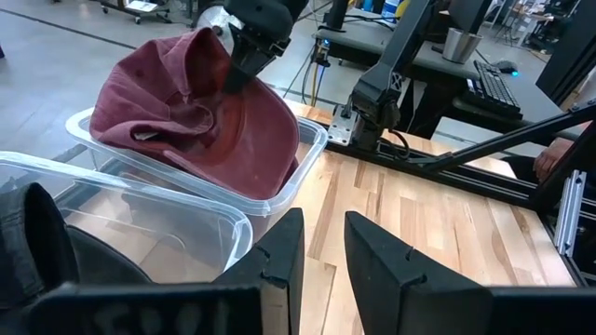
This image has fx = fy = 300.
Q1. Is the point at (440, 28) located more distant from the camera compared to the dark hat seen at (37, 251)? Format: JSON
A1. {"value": true}

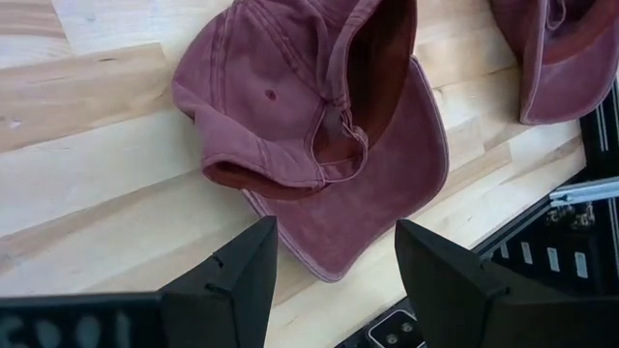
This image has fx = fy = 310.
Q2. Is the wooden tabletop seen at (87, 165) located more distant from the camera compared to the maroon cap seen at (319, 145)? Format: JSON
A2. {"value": false}

